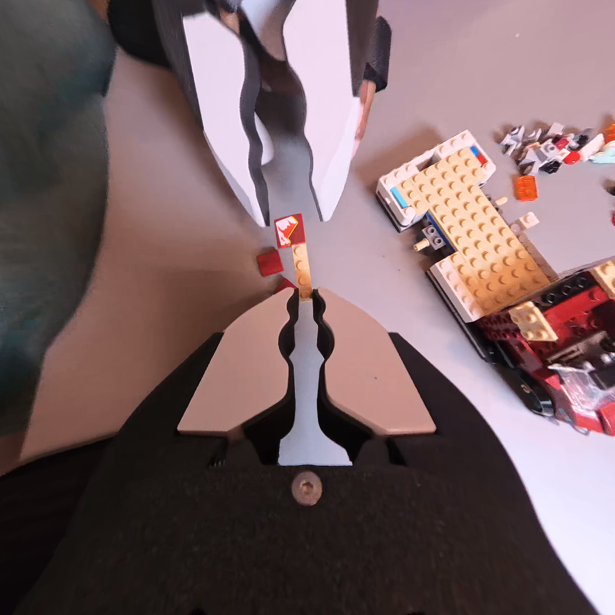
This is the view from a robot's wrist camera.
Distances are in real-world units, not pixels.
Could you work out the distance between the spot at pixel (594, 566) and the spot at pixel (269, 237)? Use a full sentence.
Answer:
A string stretched from the spot at pixel (594, 566) to the spot at pixel (269, 237) would measure 277 mm.
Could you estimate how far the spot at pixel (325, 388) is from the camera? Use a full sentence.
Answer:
The camera is separated from the spot at pixel (325, 388) by 74 mm.
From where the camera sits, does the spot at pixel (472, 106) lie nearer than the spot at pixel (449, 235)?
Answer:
No
